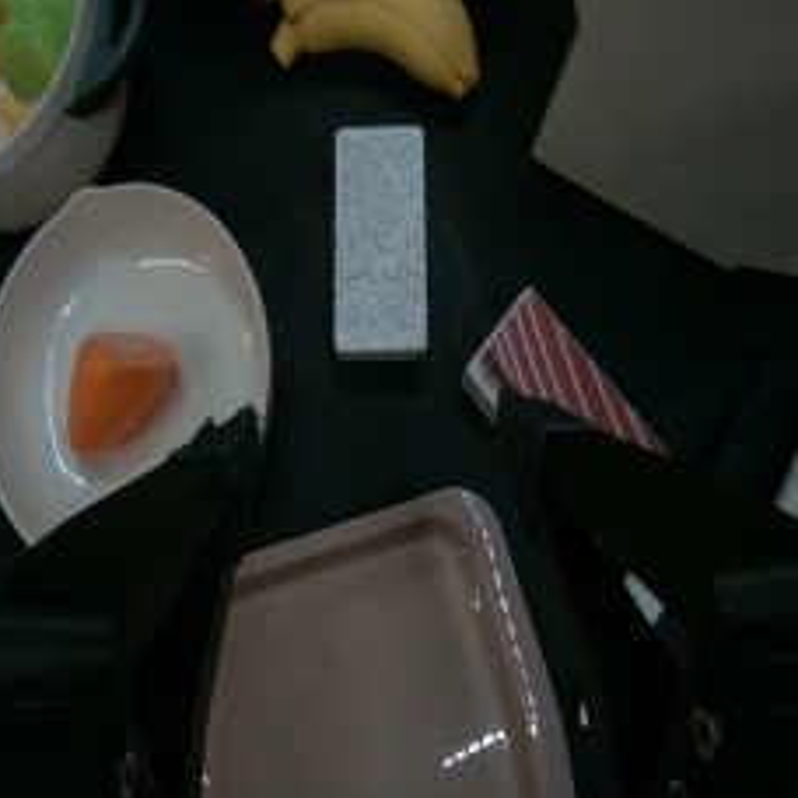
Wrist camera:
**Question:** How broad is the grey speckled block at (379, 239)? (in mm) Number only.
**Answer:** 32

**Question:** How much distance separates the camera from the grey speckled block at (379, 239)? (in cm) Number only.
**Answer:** 19.7

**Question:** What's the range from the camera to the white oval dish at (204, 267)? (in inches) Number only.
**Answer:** 8.1

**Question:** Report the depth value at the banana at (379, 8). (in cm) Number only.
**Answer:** 20.0

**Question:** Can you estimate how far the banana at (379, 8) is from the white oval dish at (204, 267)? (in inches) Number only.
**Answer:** 3.8

